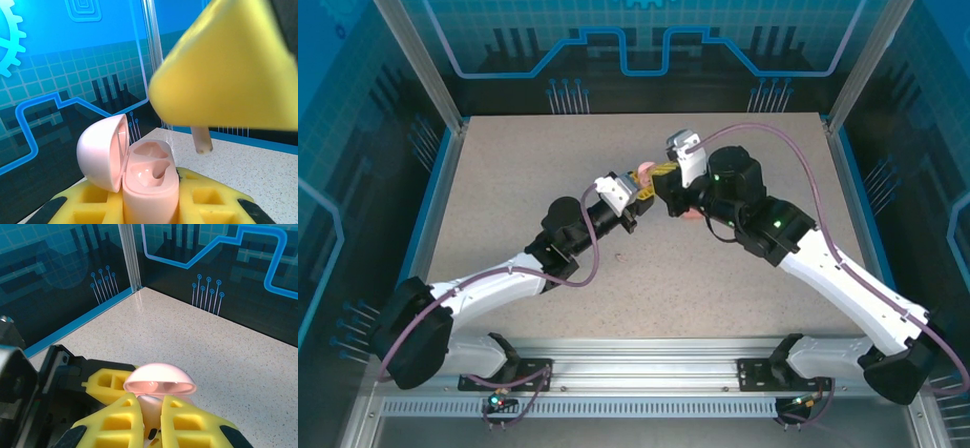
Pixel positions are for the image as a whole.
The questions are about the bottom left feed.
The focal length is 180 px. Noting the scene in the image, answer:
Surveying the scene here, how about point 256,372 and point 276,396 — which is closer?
point 276,396

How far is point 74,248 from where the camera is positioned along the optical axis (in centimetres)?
63.9

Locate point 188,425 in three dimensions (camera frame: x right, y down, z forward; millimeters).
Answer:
(16, 35, 72)

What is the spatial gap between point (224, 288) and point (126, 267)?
458 millimetres

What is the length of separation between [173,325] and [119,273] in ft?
1.232

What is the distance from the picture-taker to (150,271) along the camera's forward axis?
2.609 feet

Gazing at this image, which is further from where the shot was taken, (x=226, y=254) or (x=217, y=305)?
(x=217, y=305)

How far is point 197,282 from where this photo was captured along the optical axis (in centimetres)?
65.5

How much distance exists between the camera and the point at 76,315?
761 millimetres

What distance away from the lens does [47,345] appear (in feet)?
2.195

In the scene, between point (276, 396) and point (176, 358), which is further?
point (176, 358)

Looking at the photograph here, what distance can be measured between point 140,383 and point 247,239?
0.523m

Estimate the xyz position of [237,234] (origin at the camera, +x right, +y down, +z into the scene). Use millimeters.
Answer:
(234, -274, 480)

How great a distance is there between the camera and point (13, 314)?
0.593m

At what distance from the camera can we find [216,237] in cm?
52.2

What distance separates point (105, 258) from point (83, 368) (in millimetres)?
710

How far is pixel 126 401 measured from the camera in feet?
0.270
